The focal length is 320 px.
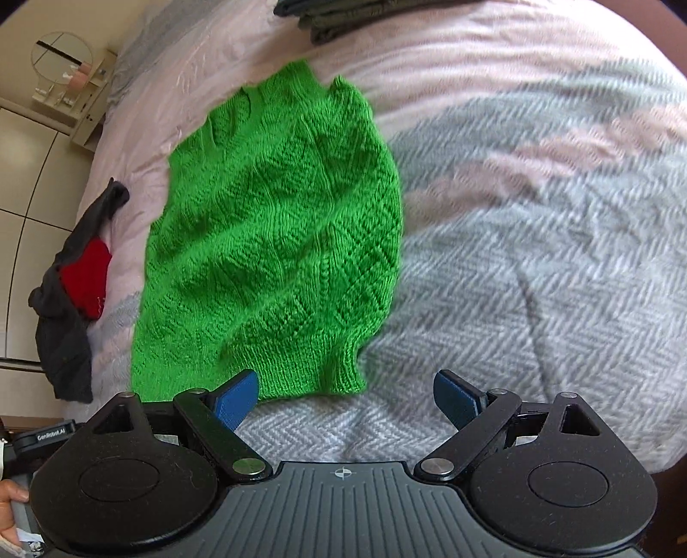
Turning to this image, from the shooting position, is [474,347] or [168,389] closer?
[474,347]

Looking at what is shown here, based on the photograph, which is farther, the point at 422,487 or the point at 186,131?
the point at 186,131

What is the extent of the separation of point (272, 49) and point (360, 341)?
0.553 m

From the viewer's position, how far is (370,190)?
0.854 ft

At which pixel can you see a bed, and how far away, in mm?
(537, 258), 191 mm

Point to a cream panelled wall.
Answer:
[26, 163]

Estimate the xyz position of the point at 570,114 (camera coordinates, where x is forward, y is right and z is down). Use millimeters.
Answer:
(186, 195, -154)

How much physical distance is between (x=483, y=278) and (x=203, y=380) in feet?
0.971

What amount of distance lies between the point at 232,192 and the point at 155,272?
20.6cm

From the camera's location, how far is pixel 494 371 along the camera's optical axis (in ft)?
0.613

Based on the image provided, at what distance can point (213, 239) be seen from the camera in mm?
369

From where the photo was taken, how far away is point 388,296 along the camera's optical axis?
9.48 inches

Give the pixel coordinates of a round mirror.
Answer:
(62, 54)

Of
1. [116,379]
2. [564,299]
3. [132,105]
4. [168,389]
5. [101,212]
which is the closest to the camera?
[564,299]

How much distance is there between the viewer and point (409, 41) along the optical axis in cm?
28.9

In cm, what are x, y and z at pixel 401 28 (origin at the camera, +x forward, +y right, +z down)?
(30.1, 7.7, -34.8)

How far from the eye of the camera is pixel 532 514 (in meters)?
0.037

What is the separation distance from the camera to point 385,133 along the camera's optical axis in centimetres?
27.8

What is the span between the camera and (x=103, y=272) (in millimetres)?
572

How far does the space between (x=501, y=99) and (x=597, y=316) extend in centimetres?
19.9
